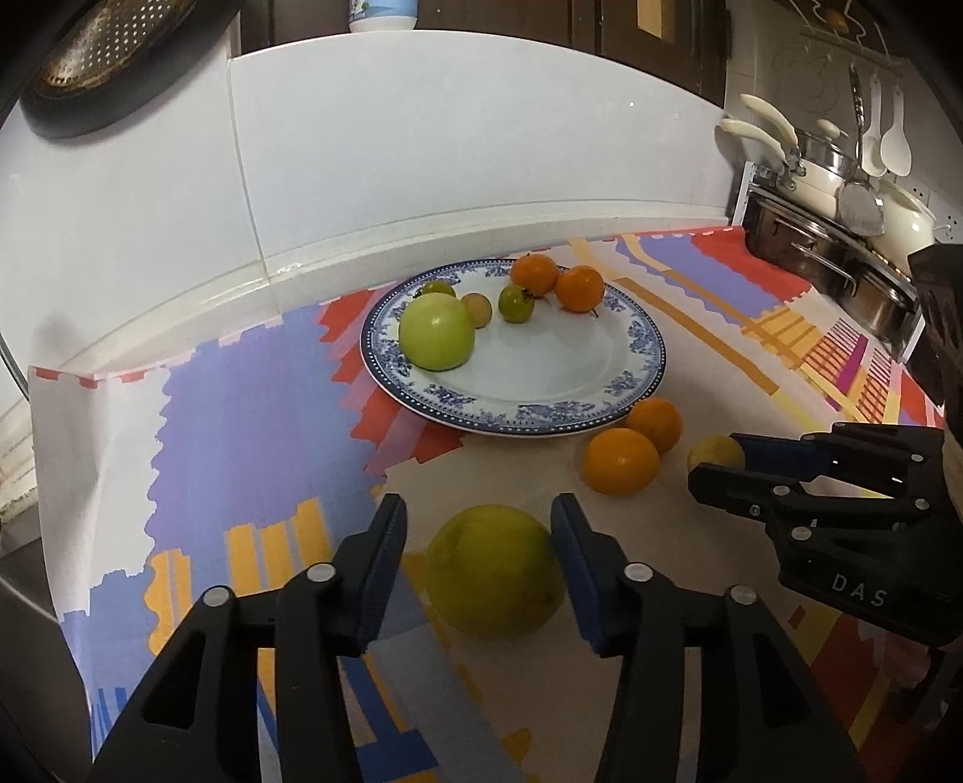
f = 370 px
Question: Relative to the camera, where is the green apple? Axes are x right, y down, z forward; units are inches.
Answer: (-1.0, -1.7, 8.5)

